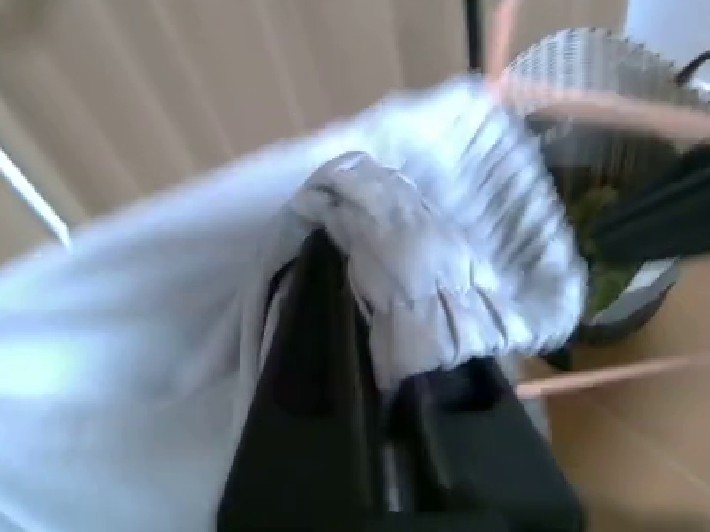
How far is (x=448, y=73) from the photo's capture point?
1.029 metres

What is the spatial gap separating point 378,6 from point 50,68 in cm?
47.4

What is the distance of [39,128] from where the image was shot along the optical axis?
650 millimetres

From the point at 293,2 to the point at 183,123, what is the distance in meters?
0.222

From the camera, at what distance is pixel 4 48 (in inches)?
23.03

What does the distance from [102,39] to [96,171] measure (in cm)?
16.5

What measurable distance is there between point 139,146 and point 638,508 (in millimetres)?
1008

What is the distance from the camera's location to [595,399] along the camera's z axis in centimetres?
114.8

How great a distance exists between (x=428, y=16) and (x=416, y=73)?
0.091 metres

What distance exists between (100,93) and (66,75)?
44mm

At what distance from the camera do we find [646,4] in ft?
5.085

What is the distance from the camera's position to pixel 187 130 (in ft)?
2.531

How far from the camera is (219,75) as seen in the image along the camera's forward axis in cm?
75.8

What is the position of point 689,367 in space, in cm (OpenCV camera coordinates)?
(64.8, 19.8, 114.9)

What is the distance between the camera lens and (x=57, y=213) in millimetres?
713

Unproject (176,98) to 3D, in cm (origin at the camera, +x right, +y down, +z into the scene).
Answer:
(-23.5, -22.1, 73.9)

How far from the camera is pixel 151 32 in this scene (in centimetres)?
67.4

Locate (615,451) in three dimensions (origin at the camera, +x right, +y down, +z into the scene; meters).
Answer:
(0.478, 0.342, 1.085)
